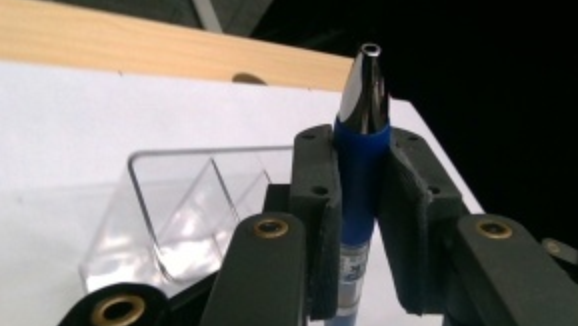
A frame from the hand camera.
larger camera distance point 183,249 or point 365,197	point 183,249
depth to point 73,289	24.6 cm
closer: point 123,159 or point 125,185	point 125,185
